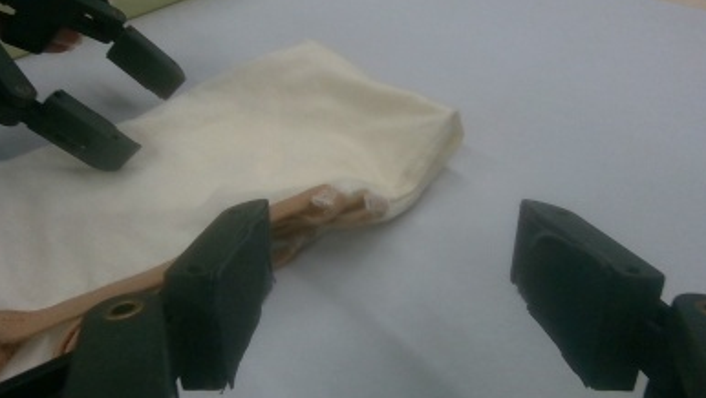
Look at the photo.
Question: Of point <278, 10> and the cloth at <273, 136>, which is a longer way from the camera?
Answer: Point <278, 10> is more distant.

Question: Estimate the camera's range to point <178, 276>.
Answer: Roughly 6.7 cm.

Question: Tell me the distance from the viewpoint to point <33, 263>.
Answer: Roughly 17.1 cm from the viewpoint.

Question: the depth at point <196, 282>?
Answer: 6.7 cm or so.

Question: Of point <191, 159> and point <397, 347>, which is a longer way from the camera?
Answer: Point <191, 159> is farther.

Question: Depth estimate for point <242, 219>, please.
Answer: Roughly 8.8 cm.

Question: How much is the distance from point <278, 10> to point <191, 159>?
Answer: Somewhere around 20.4 cm.

